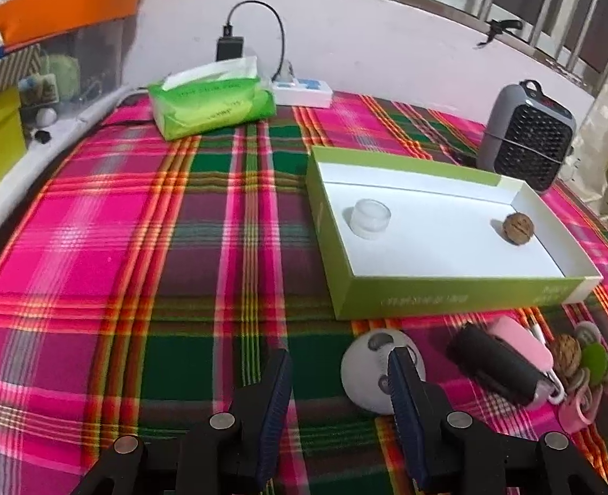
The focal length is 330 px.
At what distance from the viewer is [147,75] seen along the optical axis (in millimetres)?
515

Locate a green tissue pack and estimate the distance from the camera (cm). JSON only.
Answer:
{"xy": [209, 100], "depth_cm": 33.1}

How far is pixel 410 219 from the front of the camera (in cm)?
26.3

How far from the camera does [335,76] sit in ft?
1.82

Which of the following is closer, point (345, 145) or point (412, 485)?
point (412, 485)

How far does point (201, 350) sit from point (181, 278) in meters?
0.05

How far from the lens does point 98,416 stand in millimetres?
120

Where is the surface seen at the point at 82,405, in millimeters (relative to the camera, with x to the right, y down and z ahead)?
(-112, 73, 121)

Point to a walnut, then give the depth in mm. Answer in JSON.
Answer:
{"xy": [518, 229], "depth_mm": 253}

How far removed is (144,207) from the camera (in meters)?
0.23

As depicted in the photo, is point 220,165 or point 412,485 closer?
point 412,485

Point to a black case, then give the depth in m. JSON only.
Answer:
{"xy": [493, 365], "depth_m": 0.144}

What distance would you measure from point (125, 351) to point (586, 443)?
0.928ft

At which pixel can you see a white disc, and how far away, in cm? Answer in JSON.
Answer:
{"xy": [371, 369], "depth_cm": 14.2}

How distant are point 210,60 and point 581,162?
901 millimetres

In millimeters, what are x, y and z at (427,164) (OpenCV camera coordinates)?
(111, -78, 281)

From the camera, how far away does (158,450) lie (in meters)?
0.07

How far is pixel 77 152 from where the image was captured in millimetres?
290

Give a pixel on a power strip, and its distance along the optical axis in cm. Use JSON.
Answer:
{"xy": [301, 94], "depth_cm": 43.2}

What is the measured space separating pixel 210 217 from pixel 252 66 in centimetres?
23.0

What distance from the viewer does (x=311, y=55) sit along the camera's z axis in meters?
0.53

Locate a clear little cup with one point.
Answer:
(369, 217)
